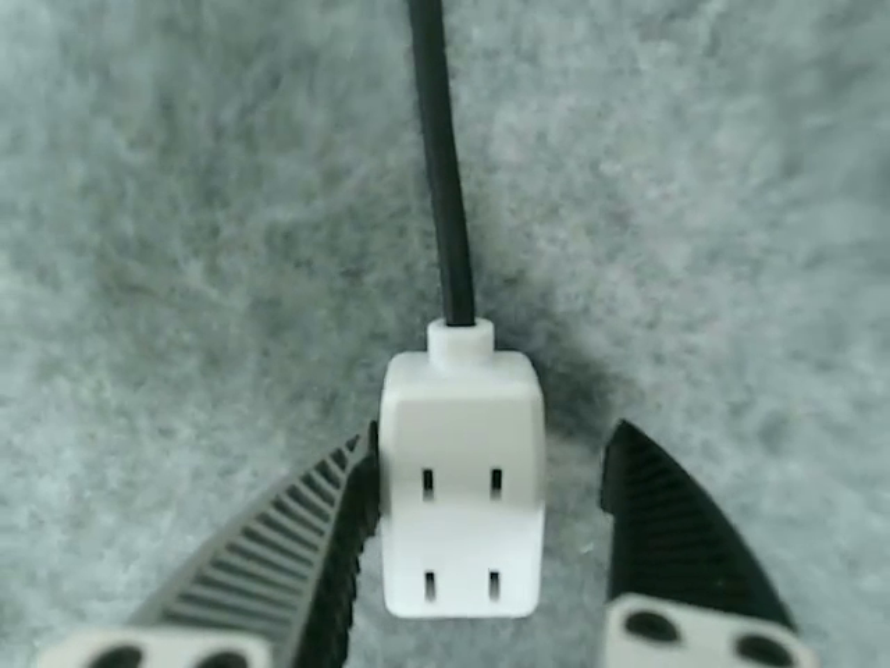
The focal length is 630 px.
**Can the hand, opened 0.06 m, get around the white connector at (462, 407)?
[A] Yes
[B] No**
[A]

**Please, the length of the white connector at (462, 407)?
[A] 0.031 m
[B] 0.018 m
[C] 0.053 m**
[C]

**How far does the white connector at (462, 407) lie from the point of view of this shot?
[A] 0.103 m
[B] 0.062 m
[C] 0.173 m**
[A]

